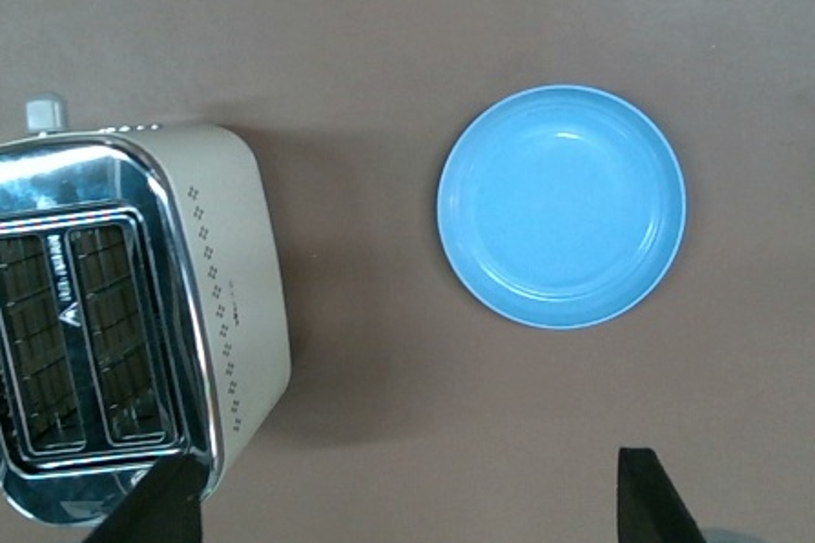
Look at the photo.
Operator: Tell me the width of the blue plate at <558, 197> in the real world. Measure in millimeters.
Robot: 197 millimeters.
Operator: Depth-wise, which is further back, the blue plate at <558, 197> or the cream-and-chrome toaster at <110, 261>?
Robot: The blue plate.
